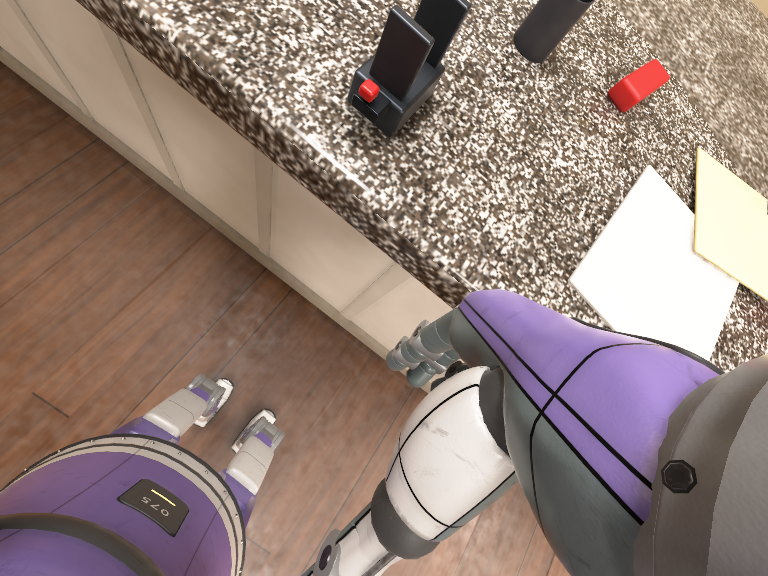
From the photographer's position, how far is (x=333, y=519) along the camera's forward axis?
1342 millimetres

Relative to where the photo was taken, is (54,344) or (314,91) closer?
(314,91)

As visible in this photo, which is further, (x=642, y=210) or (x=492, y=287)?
(x=642, y=210)

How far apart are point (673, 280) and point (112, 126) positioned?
1.717 meters

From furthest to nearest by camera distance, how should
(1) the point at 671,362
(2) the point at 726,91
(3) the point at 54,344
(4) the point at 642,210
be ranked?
(3) the point at 54,344, (2) the point at 726,91, (4) the point at 642,210, (1) the point at 671,362

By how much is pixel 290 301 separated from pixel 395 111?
3.889 feet

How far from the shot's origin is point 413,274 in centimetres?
49.8

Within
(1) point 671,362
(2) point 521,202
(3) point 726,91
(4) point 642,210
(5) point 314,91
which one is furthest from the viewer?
(3) point 726,91

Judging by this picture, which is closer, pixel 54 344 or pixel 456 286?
pixel 456 286

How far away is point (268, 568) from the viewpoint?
4.067 ft

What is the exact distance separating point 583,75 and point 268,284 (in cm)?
126.2

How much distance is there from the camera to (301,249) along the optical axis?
113.1 centimetres

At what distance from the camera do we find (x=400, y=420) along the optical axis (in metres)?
1.516

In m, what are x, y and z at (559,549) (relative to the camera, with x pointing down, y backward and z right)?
(0.045, -0.060, 0.030)

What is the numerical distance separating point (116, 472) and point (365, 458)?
4.101 feet

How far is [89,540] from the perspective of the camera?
0.633 feet

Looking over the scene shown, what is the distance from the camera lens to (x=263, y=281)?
4.844 feet

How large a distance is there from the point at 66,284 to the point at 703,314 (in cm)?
180.5

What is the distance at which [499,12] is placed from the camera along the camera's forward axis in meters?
0.594

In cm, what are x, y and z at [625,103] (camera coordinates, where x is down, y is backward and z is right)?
(-32.7, -61.5, 42.8)

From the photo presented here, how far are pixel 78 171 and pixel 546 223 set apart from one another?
1.704 m

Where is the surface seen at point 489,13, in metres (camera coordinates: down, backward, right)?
(-0.463, -0.585, 0.178)

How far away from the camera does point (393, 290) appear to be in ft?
3.164
